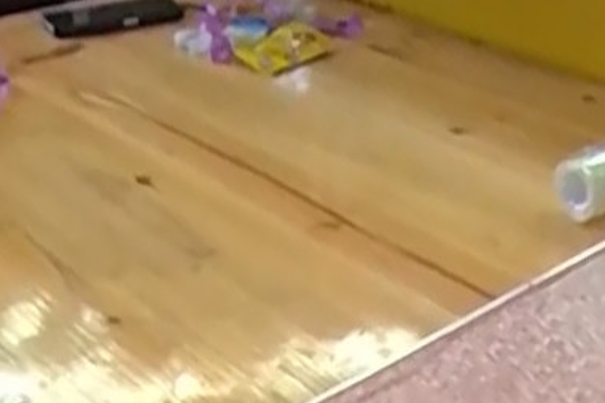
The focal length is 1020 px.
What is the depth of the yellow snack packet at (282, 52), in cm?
106.4
